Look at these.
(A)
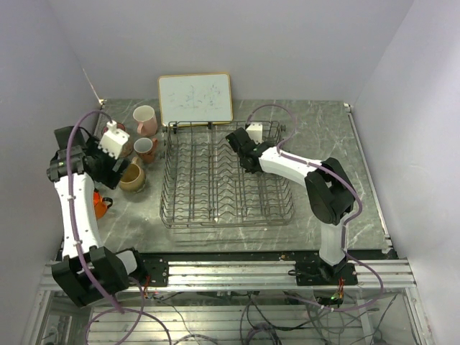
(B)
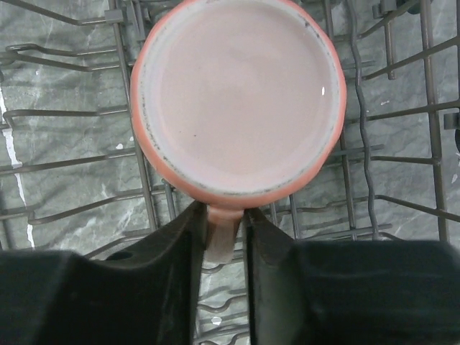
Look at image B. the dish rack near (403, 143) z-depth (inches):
8.4
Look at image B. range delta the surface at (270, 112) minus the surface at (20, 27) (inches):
-3.1
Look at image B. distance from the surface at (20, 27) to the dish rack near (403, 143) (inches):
10.9
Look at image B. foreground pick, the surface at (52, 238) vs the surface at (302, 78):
surface at (302, 78)
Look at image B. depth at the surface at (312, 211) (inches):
8.3
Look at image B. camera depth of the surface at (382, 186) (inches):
8.5
